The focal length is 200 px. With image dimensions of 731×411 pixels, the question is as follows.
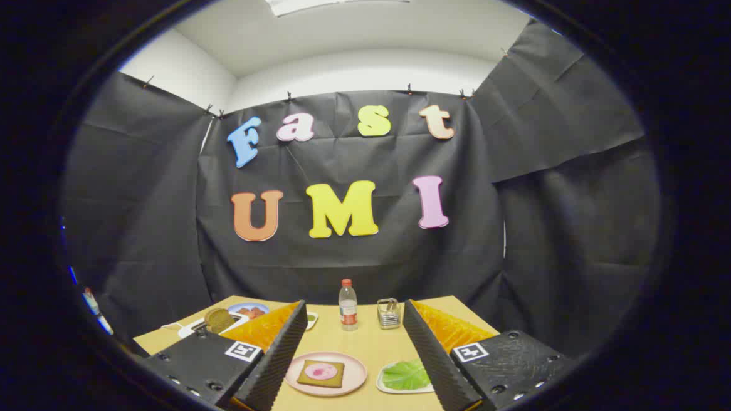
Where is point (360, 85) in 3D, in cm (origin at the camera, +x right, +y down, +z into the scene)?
(-3.4, -94.7, 114.7)

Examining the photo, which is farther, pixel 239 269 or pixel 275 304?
pixel 239 269

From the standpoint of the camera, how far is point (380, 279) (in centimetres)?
98.2

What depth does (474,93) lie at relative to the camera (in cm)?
98.4

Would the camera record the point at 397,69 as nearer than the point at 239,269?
No

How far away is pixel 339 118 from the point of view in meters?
1.111

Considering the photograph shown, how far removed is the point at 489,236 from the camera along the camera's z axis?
3.096ft

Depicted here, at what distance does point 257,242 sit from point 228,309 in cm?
47.2

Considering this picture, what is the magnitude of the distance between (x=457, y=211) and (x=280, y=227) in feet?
3.162

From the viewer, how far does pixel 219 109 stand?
1.084 m

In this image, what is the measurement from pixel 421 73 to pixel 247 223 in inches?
65.73

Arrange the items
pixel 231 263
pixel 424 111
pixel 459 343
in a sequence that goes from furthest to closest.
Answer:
pixel 424 111, pixel 231 263, pixel 459 343

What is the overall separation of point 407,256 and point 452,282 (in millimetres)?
333

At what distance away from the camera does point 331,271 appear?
3.215ft

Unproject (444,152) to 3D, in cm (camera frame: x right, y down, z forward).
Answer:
(45.0, -35.0, 105.4)

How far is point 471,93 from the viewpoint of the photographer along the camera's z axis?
1.102m

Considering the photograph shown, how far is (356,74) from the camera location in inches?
46.10
